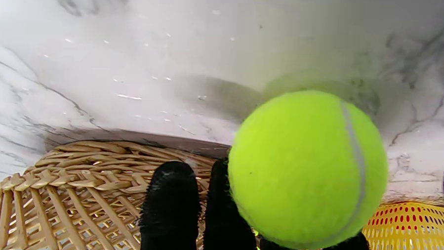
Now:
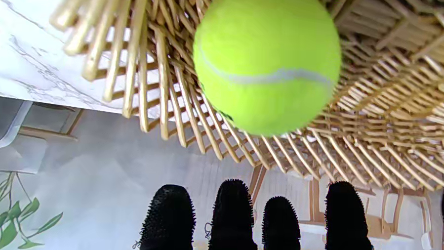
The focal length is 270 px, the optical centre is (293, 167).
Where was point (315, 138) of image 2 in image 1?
hidden
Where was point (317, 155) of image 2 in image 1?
hidden
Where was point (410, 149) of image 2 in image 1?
hidden
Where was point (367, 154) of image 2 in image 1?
hidden
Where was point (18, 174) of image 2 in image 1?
out of view
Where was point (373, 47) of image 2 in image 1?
hidden
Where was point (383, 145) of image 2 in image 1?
hidden
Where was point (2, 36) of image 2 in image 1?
out of view
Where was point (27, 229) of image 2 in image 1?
out of view
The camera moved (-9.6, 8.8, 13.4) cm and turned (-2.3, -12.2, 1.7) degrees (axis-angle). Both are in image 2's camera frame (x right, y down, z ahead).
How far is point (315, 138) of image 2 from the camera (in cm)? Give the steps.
In image 1: hidden, so can't triangulate
Depth by eye ≈ 23.8 cm
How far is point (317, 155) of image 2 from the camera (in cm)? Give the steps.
In image 1: hidden, so can't triangulate
Depth by eye ≈ 23.4 cm
